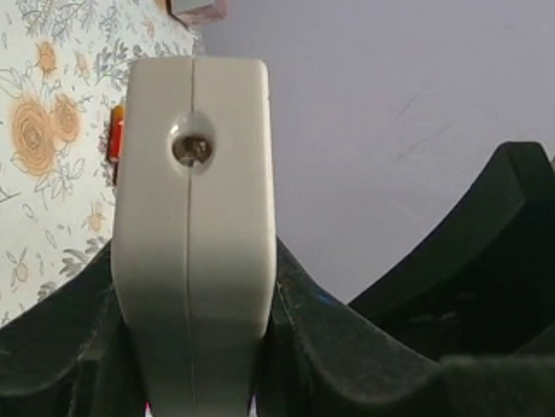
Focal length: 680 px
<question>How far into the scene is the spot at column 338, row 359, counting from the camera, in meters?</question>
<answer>0.081 m</answer>
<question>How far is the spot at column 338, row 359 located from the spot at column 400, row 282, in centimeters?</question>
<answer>12.6 cm</answer>
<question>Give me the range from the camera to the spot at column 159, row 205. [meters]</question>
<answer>0.083 m</answer>
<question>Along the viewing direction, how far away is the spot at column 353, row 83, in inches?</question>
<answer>29.0 in</answer>
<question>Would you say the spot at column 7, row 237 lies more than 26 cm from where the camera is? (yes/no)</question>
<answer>yes</answer>
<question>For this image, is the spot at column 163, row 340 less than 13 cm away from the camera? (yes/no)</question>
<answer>yes</answer>
